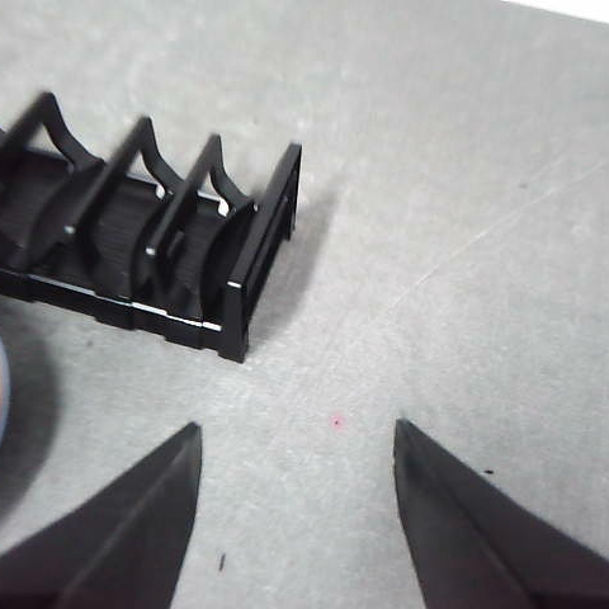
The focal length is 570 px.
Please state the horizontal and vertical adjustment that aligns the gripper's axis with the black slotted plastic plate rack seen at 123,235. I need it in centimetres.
It's 12.0 cm left and 2.8 cm down.
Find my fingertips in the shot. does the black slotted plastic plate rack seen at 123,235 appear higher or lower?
The black slotted plastic plate rack seen at 123,235 is higher in the shot.
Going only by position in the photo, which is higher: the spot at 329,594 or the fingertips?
In the photo, the fingertips appear higher than the spot at 329,594.
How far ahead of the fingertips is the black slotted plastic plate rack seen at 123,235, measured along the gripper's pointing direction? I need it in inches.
That'd be 11.2 in.
